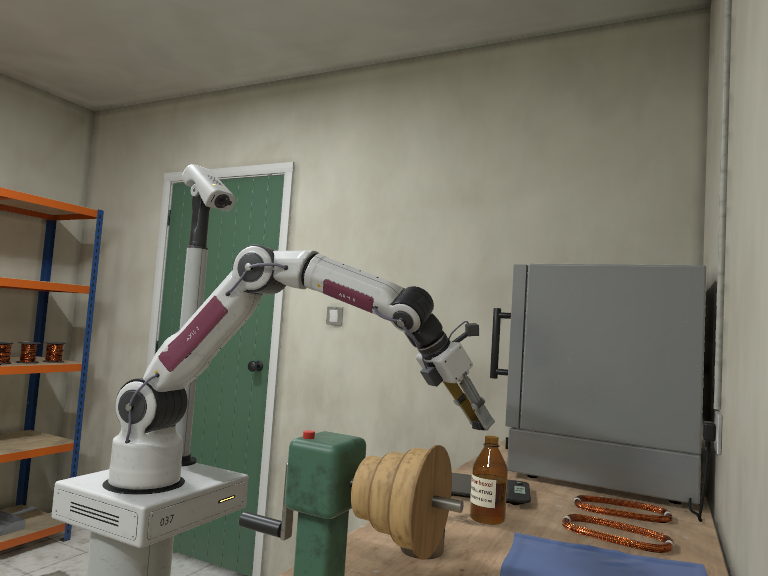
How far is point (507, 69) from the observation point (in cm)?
236.0

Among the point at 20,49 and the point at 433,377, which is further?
the point at 20,49

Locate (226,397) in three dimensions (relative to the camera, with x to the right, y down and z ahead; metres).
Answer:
(-0.810, 0.563, 2.872)

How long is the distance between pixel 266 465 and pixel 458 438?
98.9cm

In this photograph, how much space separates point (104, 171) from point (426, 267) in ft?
7.442

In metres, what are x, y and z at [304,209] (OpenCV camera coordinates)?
(-0.393, -0.388, 2.764)

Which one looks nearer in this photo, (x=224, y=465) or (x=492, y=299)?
(x=492, y=299)

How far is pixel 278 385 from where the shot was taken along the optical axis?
273.8 centimetres

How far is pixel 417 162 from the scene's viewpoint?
2509mm

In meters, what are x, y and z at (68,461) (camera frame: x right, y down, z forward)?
(-1.907, 1.049, 3.376)

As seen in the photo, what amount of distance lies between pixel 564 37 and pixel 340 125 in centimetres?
106.8

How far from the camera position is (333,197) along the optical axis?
106.04 inches

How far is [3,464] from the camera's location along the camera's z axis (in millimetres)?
3132

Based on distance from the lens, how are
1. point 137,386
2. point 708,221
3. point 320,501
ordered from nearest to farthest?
point 320,501, point 137,386, point 708,221

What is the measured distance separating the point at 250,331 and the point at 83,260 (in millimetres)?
1411

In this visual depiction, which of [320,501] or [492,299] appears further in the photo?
[492,299]

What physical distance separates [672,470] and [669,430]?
9.3cm

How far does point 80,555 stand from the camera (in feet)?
9.291

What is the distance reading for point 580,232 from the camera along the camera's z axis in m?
2.168

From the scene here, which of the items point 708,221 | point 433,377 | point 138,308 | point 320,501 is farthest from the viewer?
point 138,308

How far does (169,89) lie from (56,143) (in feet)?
2.718

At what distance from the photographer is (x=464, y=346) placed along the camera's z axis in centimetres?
233.5

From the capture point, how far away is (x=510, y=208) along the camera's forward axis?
7.547ft
